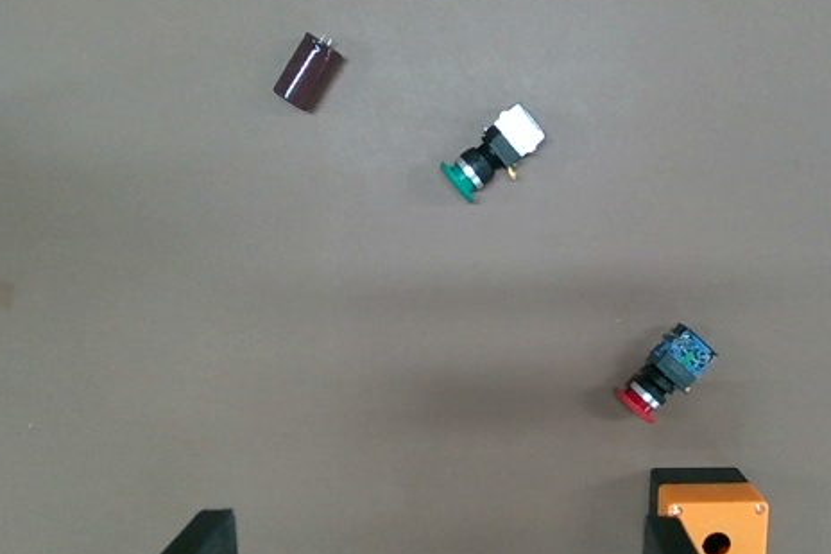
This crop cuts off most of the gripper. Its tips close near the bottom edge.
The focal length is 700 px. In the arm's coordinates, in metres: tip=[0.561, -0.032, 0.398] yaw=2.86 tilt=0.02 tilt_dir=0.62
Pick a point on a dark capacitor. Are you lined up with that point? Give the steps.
Dark capacitor: at (314, 63)
Going straight down, the gripper lands at: (478, 287)
Error right in the picture ≈ -0.118 m
Error up in the picture ≈ 0.173 m
Picture right, in the arm's axes = (cos(yaw), sin(yaw)) = (cos(2.86), sin(2.86)) = (-0.961, 0.278)
Picture up, in the arm's axes = (-sin(yaw), cos(yaw)) = (-0.278, -0.961)
Move = error right · picture right + error up · picture up = -0.118 · (-0.961, 0.278) + 0.173 · (-0.278, -0.961) = (0.065, -0.199) m
Target = tip + move = (0.561, -0.032) + (0.065, -0.199) = (0.626, -0.231) m
Distance to move = √(0.065² + (-0.199)²) = 0.209 m
Lined up (within 0.02 m)? 0.209 ≥ 0.02, so no
